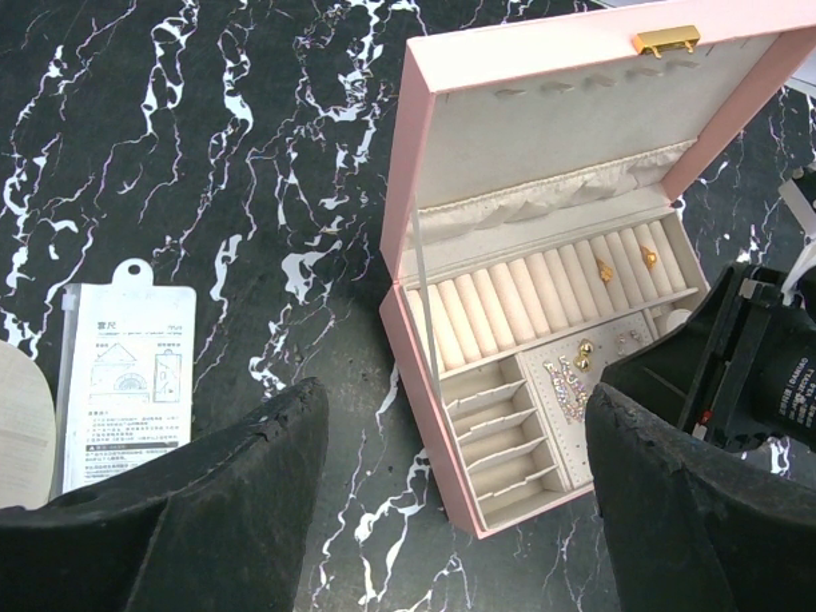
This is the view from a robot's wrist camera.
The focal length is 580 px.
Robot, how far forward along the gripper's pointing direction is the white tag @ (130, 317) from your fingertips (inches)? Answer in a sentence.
The axial distance from the jaws to the white tag @ (130, 317) is 6.9 in.
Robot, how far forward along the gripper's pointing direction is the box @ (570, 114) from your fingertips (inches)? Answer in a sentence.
The axial distance from the jaws to the box @ (570, 114) is 8.0 in.
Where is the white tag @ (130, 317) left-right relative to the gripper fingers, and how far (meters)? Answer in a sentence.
I need to move sideways to line up with the white tag @ (130, 317), and the move is 0.228 m left.
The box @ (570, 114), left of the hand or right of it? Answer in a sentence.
In the photo, the box @ (570, 114) is found to the right of the gripper.
